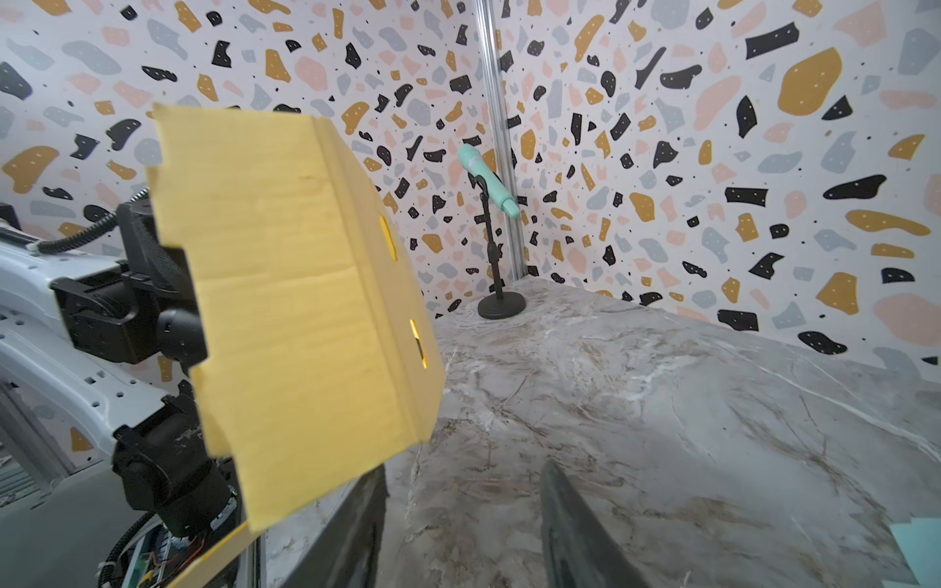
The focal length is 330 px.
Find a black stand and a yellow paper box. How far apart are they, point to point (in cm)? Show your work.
Black stand: pixel (501, 305), depth ≈ 77.2 cm
Yellow paper box: pixel (318, 380), depth ≈ 8.6 cm
Gap in the image plane ≈ 12.8 cm
Depth gap = 77.2 - 8.6 = 68.6 cm
Distance = √(gap in the image plane² + depth gap²) = √(12.8² + 68.6²) = 69.8 cm
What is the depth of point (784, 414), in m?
0.383
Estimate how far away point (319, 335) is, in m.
0.088
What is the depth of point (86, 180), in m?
0.528
